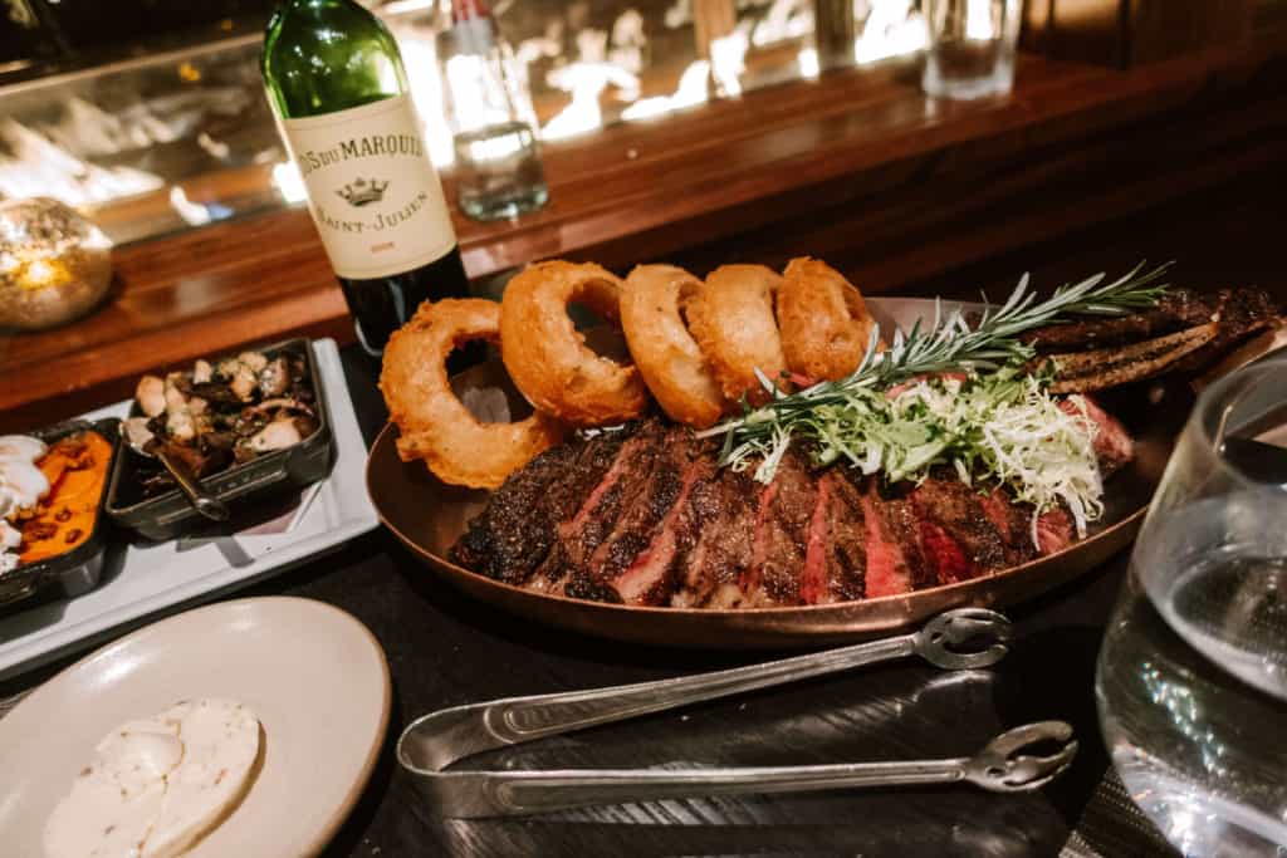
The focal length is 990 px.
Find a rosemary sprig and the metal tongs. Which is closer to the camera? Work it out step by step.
Rosemary sprig: pixel (919, 359), depth: about 50.3 cm
Metal tongs: pixel (681, 691), depth: about 39.2 cm
Compare the depths: 39.2 < 50.3
Closer to the camera: metal tongs
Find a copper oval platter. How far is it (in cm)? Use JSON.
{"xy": [766, 627], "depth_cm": 39.0}
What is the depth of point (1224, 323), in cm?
46.1
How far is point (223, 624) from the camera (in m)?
0.460
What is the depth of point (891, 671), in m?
0.404
